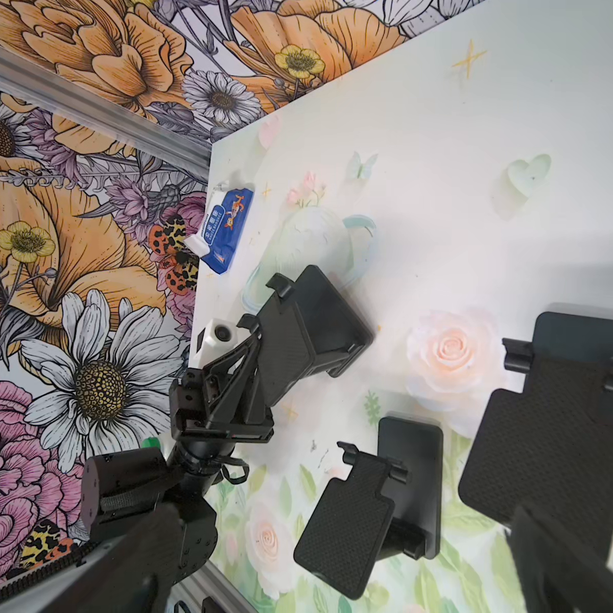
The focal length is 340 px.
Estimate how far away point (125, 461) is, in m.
0.322
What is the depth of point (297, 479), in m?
0.455
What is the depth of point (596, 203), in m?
0.265
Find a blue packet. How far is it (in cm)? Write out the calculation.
Position in the image: (215, 239)
Edge pixels: (203, 261), (243, 189)
Size in pixels = sqrt((243 - 203)^2 + (261 - 189)^2) = 82 px
Real size ≈ 13.5 cm
Distance from the camera = focal length * real size / size in pixels = 340 * 13.5 / 82 = 56.0 cm
